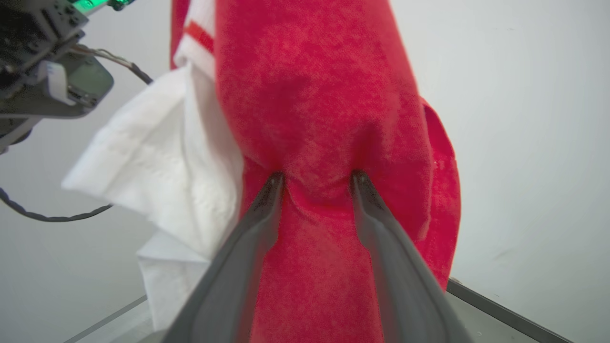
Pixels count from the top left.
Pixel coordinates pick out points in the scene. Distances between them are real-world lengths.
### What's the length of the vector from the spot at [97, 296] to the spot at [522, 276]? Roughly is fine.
They're about 38 inches apart.

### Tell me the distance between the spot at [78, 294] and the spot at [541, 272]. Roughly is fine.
The distance is about 40 inches.

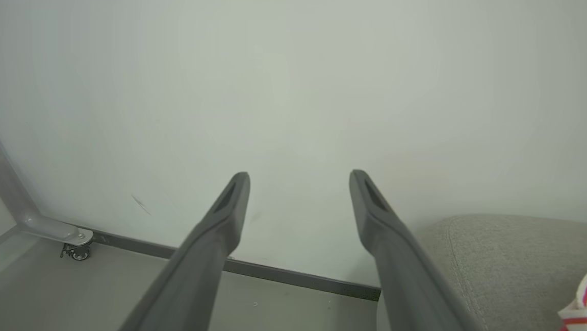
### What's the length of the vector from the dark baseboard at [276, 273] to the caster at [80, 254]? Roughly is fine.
They're about 19 inches apart.

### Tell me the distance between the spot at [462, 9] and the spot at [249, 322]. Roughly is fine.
The distance is about 24 inches.

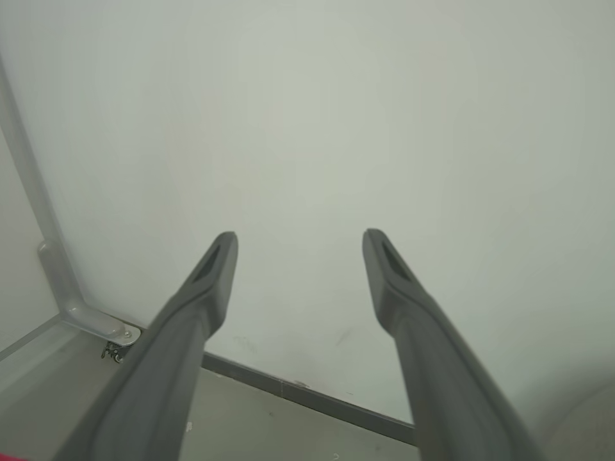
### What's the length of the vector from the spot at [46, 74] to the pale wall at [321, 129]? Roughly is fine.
They're about 18 inches apart.

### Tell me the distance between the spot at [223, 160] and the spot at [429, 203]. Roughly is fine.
The distance is about 10 inches.

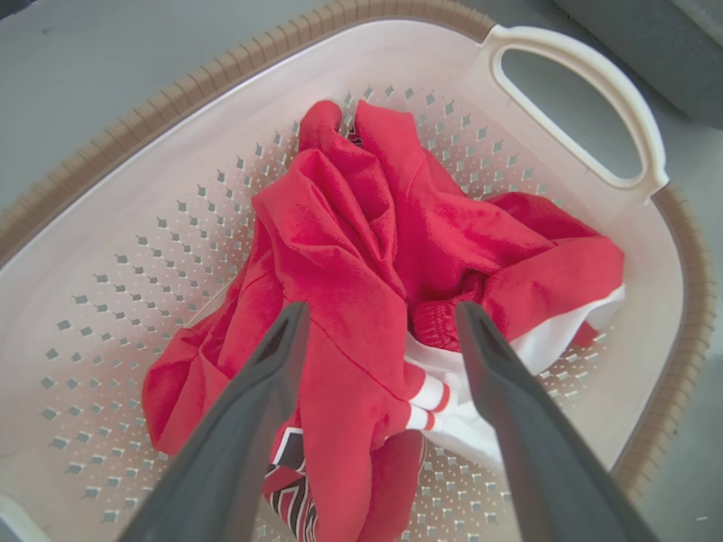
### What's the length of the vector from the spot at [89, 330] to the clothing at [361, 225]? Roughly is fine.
They're about 6 inches apart.

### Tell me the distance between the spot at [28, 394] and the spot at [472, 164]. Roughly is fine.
The distance is about 10 inches.

